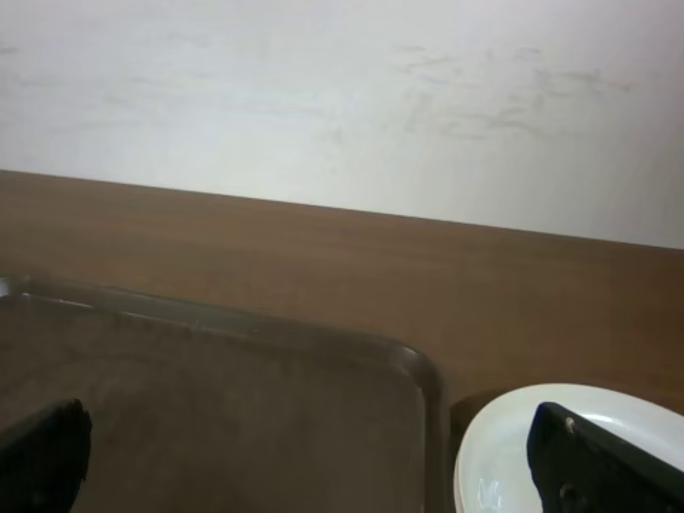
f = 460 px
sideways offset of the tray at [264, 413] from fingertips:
Left 2.9 cm
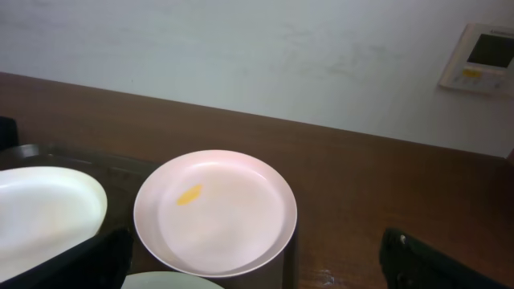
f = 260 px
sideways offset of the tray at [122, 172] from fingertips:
Left 19.1 cm
